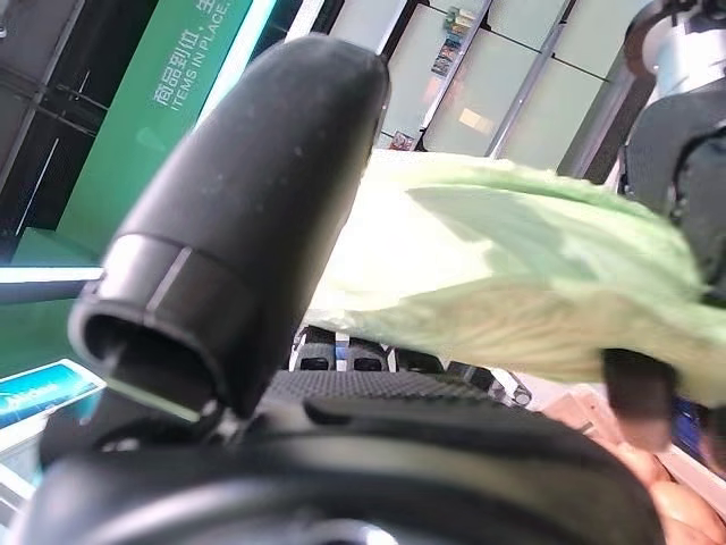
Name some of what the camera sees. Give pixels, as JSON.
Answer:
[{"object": "cabbage", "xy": [511, 294]}]

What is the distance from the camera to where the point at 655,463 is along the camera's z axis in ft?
1.486

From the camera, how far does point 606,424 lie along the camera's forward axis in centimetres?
55.0
